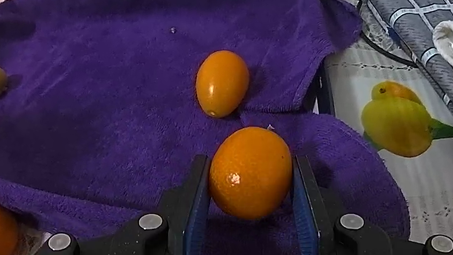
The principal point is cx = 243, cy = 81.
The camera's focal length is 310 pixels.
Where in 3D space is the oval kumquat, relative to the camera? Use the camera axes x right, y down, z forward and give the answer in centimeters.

(-1.6, -0.1, 17.1)

